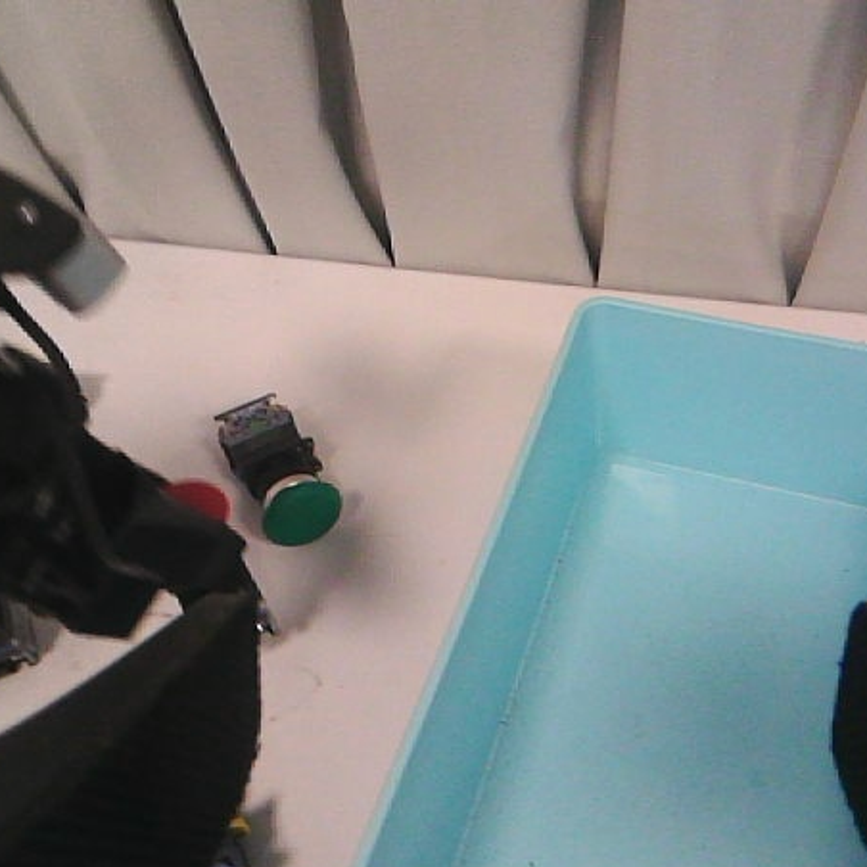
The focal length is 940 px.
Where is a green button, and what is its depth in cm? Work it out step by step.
Position in the image: (304, 509)
Endpoints: (263, 513), (338, 513)
Size in pixels = 338 - 263 = 75 px
True size ≈ 3.6 cm
Depth = focal length · true size / size in pixels = 940 · 3.6 / 75 = 45.1 cm
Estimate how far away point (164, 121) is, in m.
0.519
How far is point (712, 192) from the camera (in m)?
0.494
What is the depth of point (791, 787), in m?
0.384
